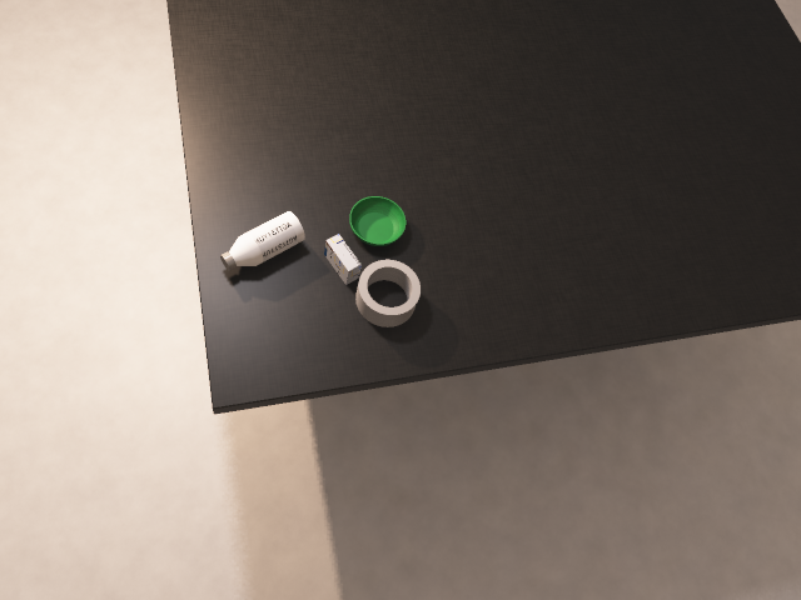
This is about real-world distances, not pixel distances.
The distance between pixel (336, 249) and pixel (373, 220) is 5.0in.
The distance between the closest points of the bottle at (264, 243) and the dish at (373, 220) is 3.3in.
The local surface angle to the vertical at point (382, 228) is 90 degrees.
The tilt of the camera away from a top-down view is 28 degrees.
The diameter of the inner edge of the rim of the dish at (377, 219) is 3.8in.
